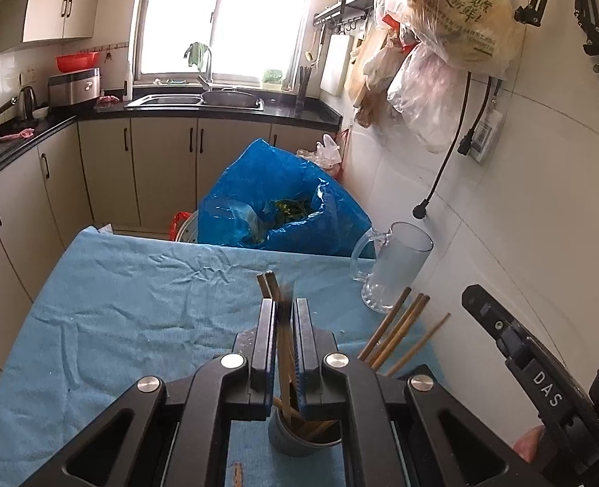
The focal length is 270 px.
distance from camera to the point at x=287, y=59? 156.0 cm
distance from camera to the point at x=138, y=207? 141.1 cm
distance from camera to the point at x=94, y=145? 111.2 cm
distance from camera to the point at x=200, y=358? 33.4 cm
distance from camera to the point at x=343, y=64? 116.6 cm
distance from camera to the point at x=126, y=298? 37.3 cm
